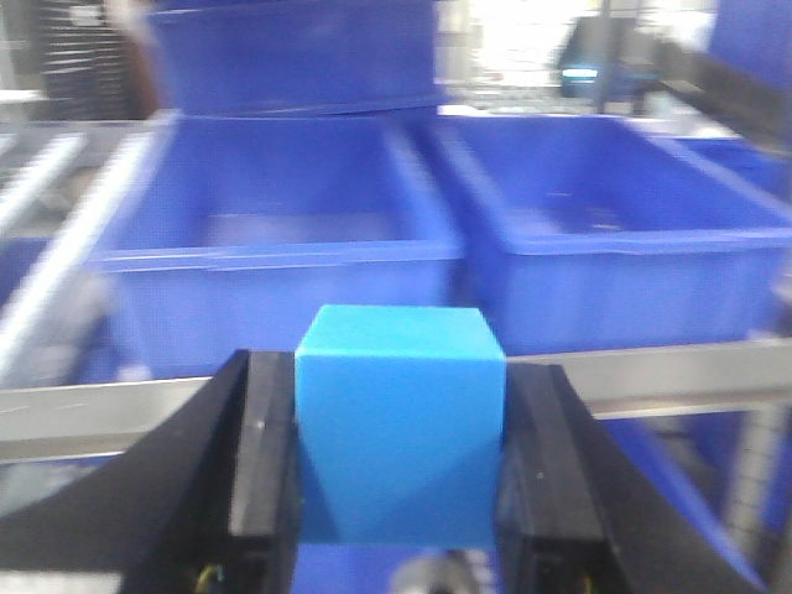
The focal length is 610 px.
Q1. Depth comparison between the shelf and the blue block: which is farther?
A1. The shelf is farther.

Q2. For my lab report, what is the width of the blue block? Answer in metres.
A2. It measures about 0.034 meters.

